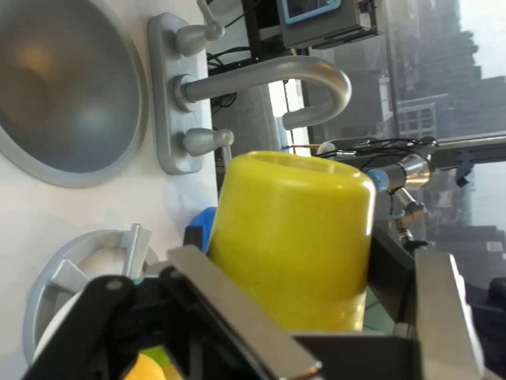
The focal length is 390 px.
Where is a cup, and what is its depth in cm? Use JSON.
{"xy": [295, 233], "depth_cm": 11.9}
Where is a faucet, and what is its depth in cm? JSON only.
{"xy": [263, 79], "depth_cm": 33.2}
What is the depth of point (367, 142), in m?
1.801
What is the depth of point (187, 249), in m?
0.127
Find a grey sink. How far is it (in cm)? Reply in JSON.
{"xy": [58, 100], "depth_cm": 29.7}
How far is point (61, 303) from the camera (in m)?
0.257
